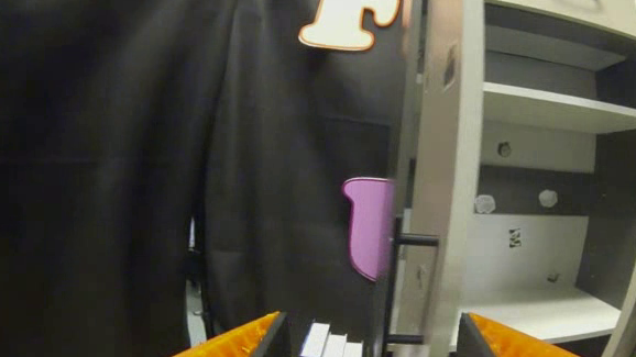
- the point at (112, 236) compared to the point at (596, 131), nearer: The point at (112, 236)
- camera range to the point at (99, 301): 45.9 centimeters
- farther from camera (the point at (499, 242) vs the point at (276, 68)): The point at (276, 68)
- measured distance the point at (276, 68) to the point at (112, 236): 55.6 centimeters
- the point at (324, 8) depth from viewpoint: 76.0 centimeters
